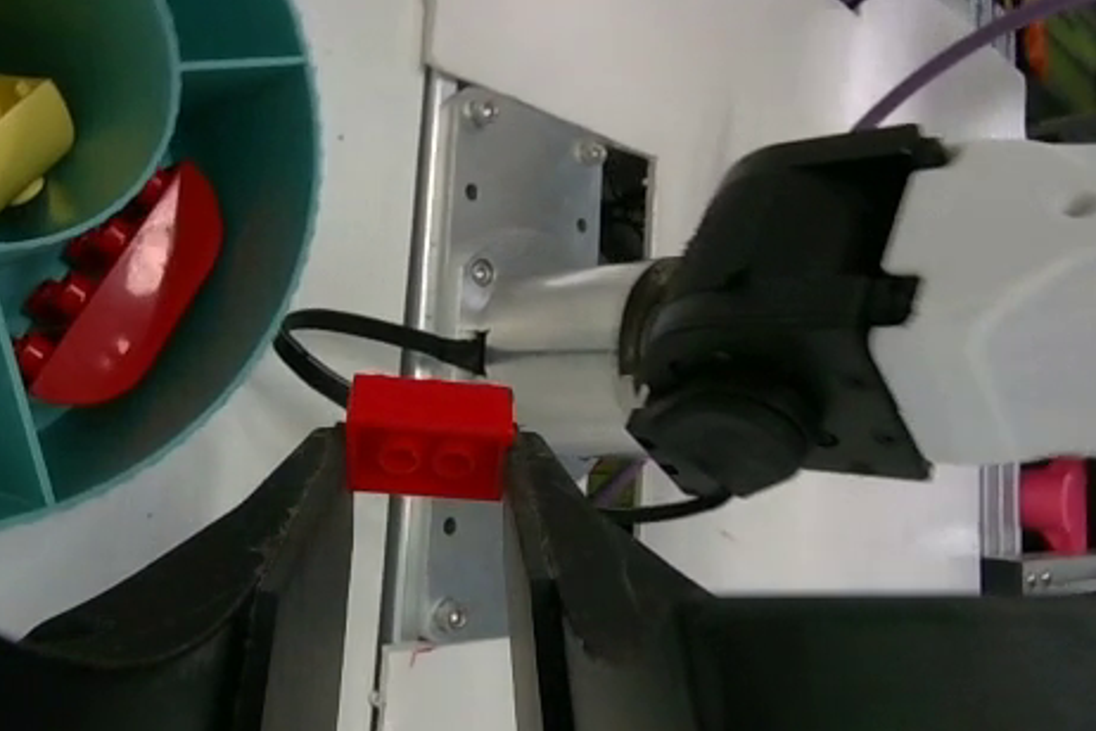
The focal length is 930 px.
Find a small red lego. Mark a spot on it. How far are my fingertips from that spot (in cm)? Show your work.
Where the fingertips would meet: at (427, 449), depth ≈ 14.9 cm
Small red lego: at (421, 437), depth ≈ 13.3 cm
Forward = object depth - fingertip depth = 13.3 - 14.9 = -1.6 cm
Right of the fingertips ≈ 0.0 cm
Down from the fingertips ≈ -0.4 cm
Total distance = sqrt(forward^2 + right^2 + down^2) = sqrt((-1.6)^2 + 0.0^2 + (-0.4)^2) = 1.6 cm
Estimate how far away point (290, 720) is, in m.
0.091
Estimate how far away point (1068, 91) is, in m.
3.492
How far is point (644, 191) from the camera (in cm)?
41.6
